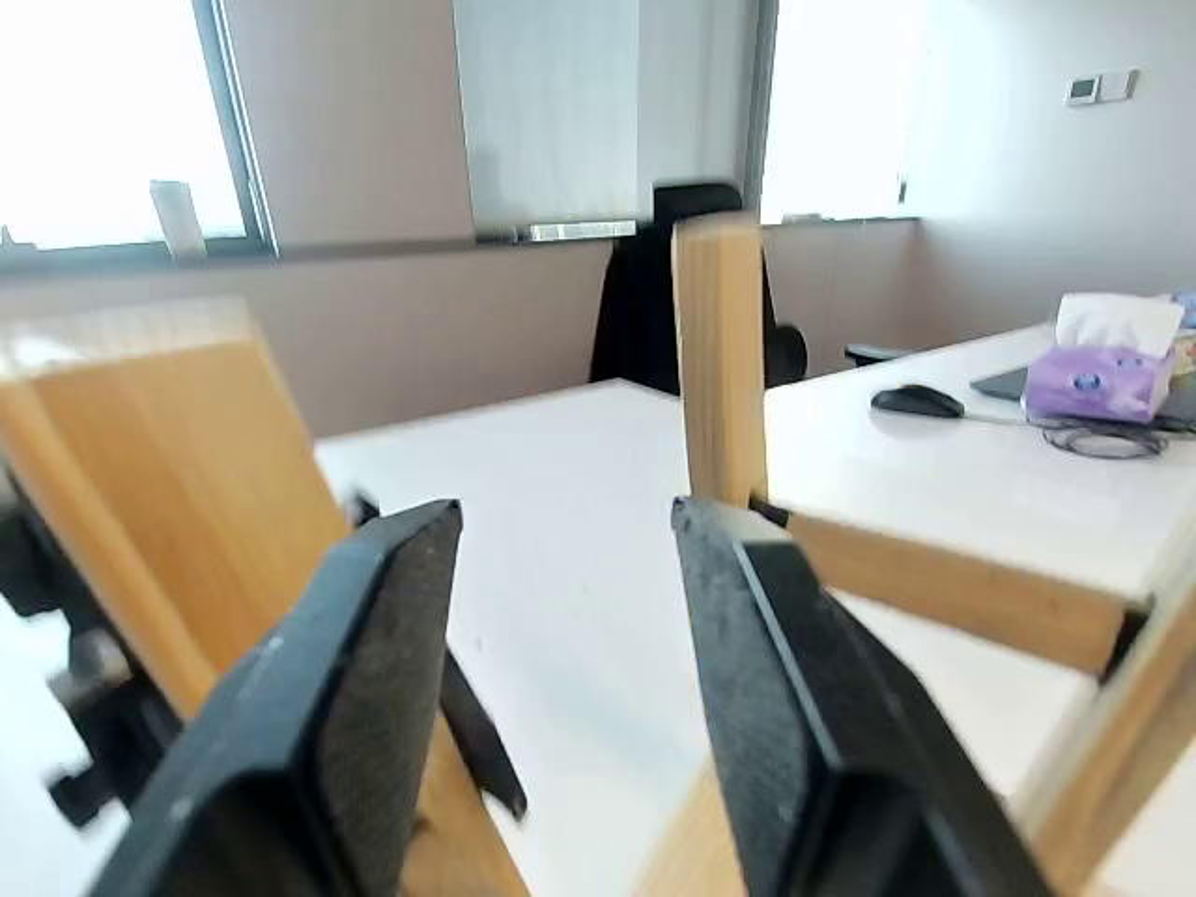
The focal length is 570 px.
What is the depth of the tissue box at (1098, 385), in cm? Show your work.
Physical size: about 7.6 cm
Opposite edges: (1096, 418), (1101, 347)
Apparent size = sqrt((1101 - 1096)^2 + (418 - 347)^2) = 71 px
Distance = focal length * physical size / apparent size = 570 * 7.6 / 71 = 61.0 cm
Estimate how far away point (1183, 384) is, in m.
0.656
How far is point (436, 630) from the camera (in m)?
0.087
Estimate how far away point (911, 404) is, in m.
0.661
